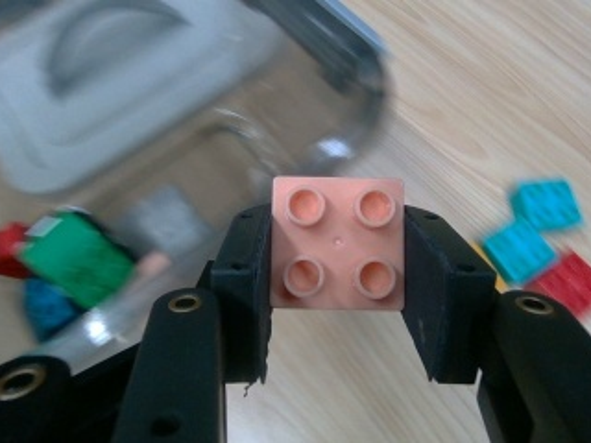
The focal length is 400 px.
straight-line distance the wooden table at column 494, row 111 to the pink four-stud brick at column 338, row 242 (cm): 25
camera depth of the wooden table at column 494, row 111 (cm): 30
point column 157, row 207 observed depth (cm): 28
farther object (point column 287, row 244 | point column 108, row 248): point column 108, row 248
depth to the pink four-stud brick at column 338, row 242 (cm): 10
